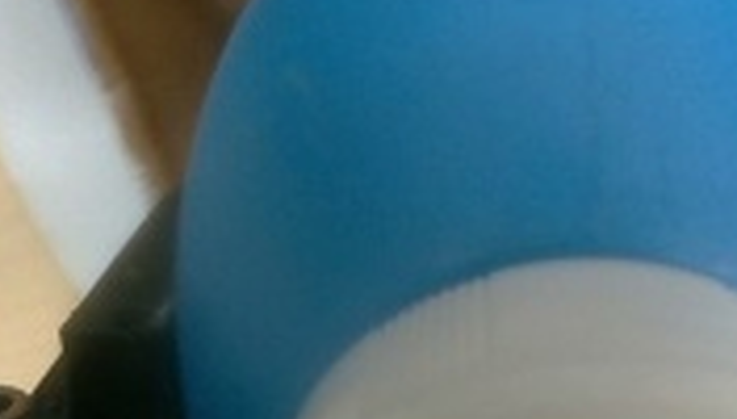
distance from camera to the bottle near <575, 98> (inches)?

It's 3.0in away.

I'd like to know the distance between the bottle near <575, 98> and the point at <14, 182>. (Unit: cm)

About 43.3cm apart.

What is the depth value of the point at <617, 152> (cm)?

7.5cm from the camera.

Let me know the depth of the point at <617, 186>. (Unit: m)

The point at <617, 186> sits about 0.075m away.

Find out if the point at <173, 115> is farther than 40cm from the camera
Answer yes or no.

No

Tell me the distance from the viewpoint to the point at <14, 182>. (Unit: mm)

I'd say 464mm.

